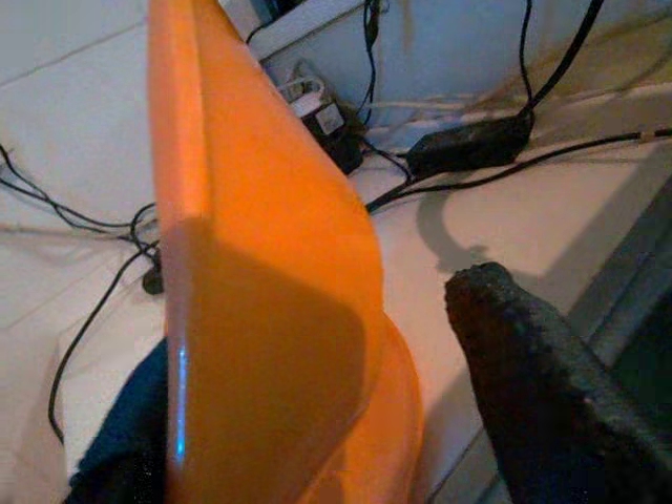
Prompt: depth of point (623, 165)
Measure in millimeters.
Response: 346

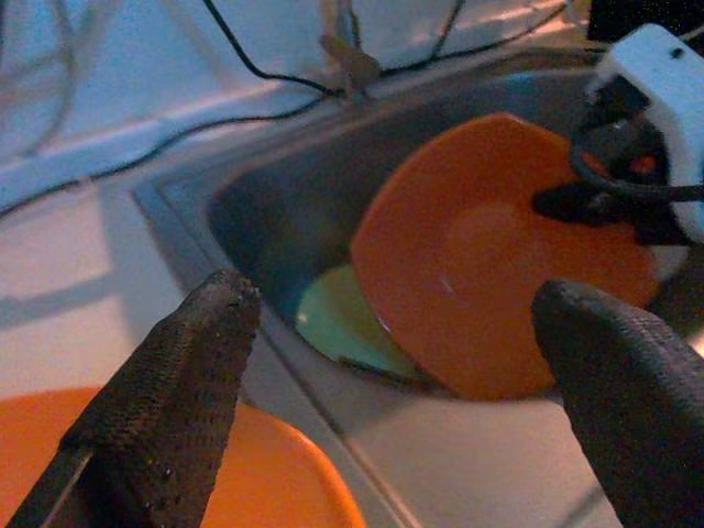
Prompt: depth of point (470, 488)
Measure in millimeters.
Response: 141

